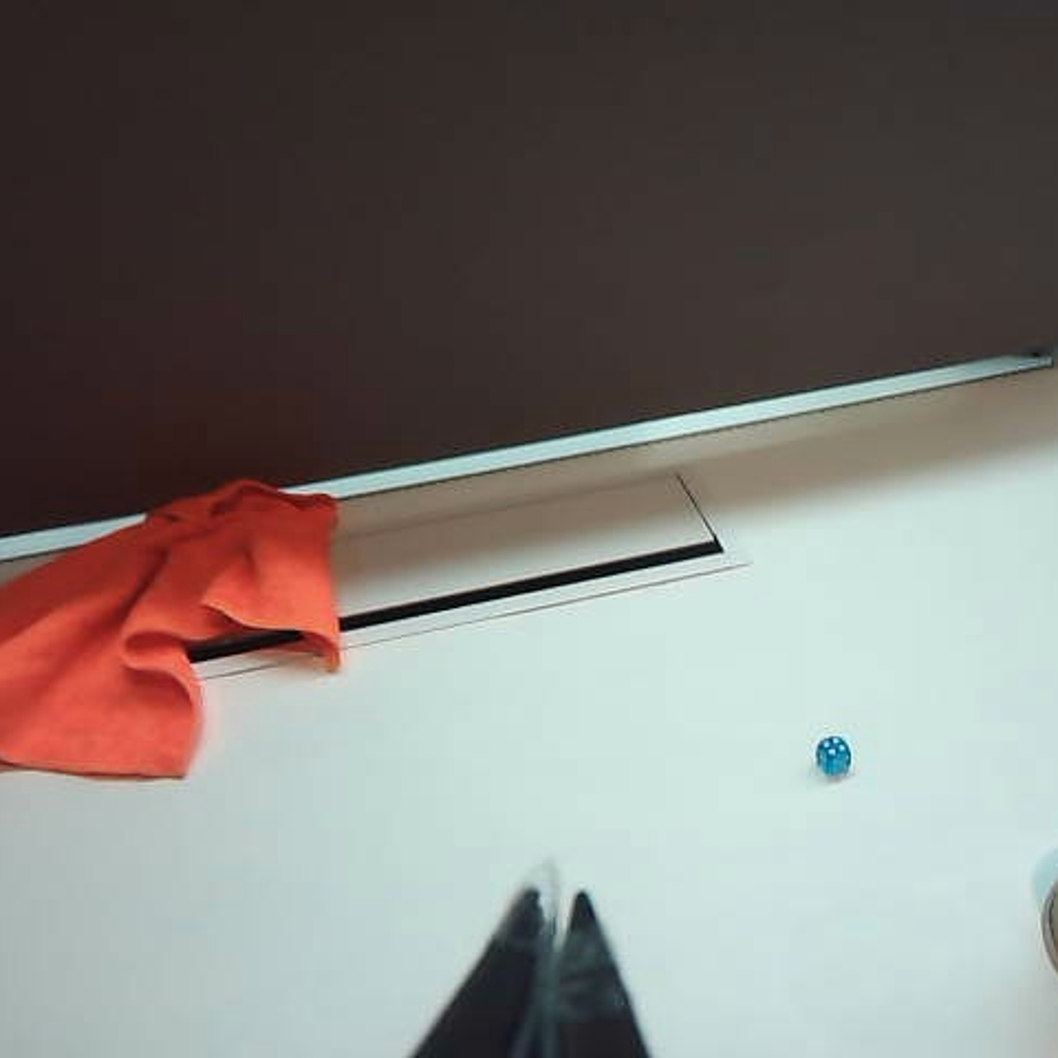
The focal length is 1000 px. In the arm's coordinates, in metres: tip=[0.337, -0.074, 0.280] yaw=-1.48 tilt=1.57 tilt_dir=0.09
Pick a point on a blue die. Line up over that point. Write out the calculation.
Blue die: pixel (834, 757)
Going straight down, the gripper lands: below the image
Offset right in the image ≈ 0.062 m
Offset up in the image ≈ 0.261 m
Image right, in the arm's axes = (cos(yaw), sin(yaw)) = (cos(-1.48), sin(-1.48)) = (0.091, -0.996)
Image up, in the arm's axes = (-sin(yaw), cos(yaw)) = (0.996, 0.091)
Move = offset right × image right + offset up × image up = 0.062 × (0.091, -0.996) + 0.261 × (0.996, 0.091) = (0.266, -0.038) m
New position = tip + move = (0.337, -0.074) + (0.266, -0.038) = (0.603, -0.112) m
Distance to move = √(0.266² + (-0.038)²) = 0.269 m
Lined up before the move (within 0.02 m)? 0.269 ≥ 0.02, so no
